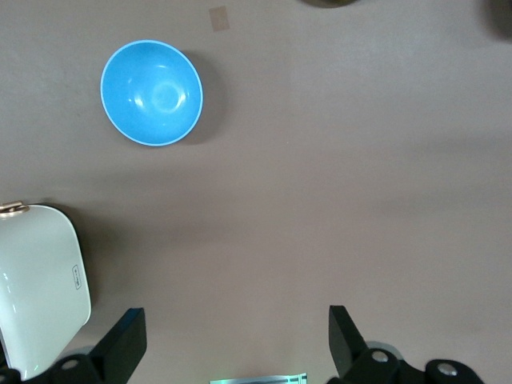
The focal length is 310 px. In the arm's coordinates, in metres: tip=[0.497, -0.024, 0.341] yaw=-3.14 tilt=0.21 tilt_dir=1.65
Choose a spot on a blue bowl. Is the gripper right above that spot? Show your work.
Blue bowl: at (152, 90)
Spot straight below the gripper: (247, 172)
Offset right in the picture ≈ -0.135 m
Offset up in the picture ≈ 0.127 m
Picture right, in the arm's axes = (cos(yaw), sin(yaw)) = (cos(-3.14), sin(-3.14)) = (-1.000, -0.002)
Picture up, in the arm's axes = (-sin(yaw), cos(yaw)) = (0.002, -1.000)
Move = offset right · picture right + offset up · picture up = -0.135 · (-1.000, -0.002) + 0.127 · (0.002, -1.000) = (0.135, -0.127) m
New position = tip + move = (0.497, -0.024) + (0.135, -0.127) = (0.632, -0.151) m
Length of the move = √(0.135² + (-0.127)²) = 0.185 m
Lined up (within 0.02 m)? 0.185 ≥ 0.02, so no
